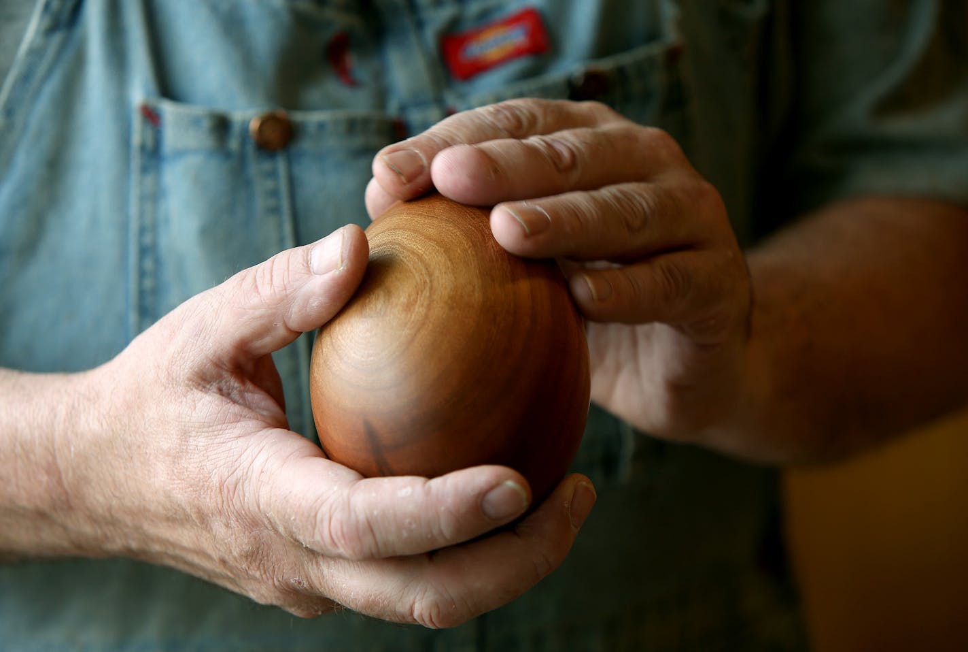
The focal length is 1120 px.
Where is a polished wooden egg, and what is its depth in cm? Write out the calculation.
Pixel: (450, 354)
Edges: (369, 270), (566, 468)
Apparent size = √((566 − 369)² + (468 − 270)²) = 279 px
Physical size ≈ 8.0 cm
Distance = focal length × physical size / apparent size = 1120 × 8.0 / 279 = 32.1 cm
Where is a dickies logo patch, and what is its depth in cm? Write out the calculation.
Pixel: (495, 43)
Edges: (444, 60), (544, 26)
Apparent size = √((544 − 444)² + (60 − 26)²) = 106 px
Physical size ≈ 4.6 cm
Distance = focal length × physical size / apparent size = 1120 × 4.6 / 106 = 48.6 cm
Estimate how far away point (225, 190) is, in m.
0.443
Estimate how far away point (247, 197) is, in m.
0.447
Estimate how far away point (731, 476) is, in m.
0.577
